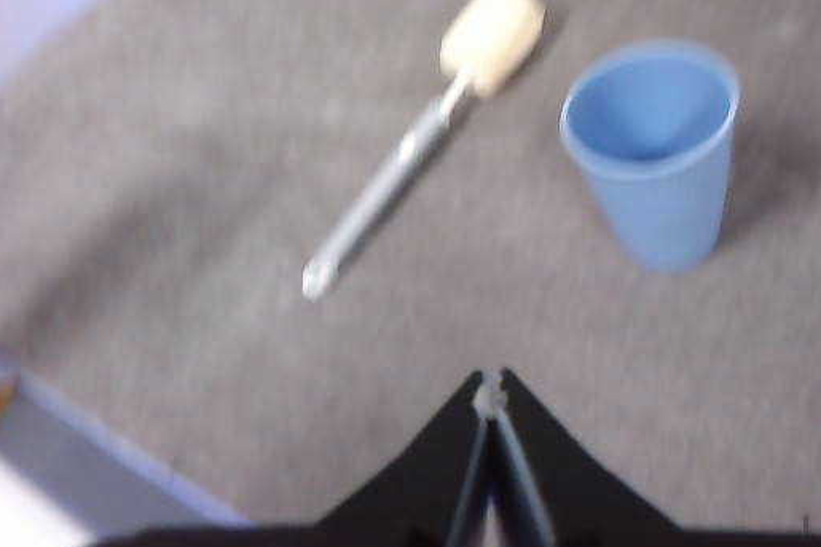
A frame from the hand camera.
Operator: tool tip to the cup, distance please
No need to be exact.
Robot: Approx. 28 centimeters
